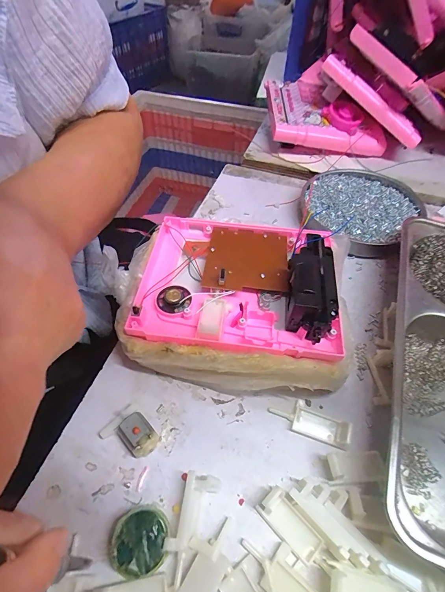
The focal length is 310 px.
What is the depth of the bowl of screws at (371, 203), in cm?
37.2
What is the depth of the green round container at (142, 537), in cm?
18.6
